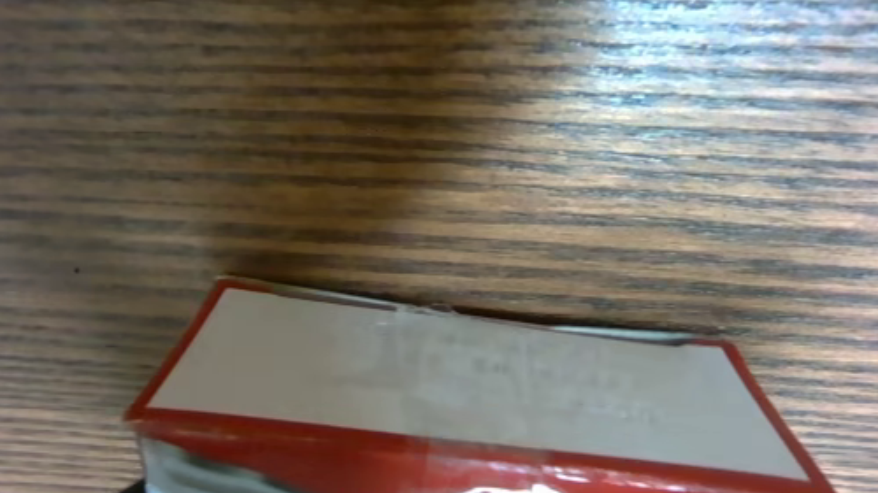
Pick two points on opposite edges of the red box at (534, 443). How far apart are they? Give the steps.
Actual size ≈ 7.2 cm
Edge pixels: (143, 394), (826, 481)
Size in the image = √((826 - 143)² + (481 - 394)²) = 689 px
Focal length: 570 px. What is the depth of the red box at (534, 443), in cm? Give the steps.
Depth = focal length · actual size / size in the image = 570 · 7.2 / 689 = 6.0 cm
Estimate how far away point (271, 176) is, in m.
0.072
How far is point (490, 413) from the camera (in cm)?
6.2
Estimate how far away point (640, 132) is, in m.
0.067
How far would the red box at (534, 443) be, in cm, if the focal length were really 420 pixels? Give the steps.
Depth = focal length · actual size / size in the image = 420 · 7.2 / 689 = 4.4 cm
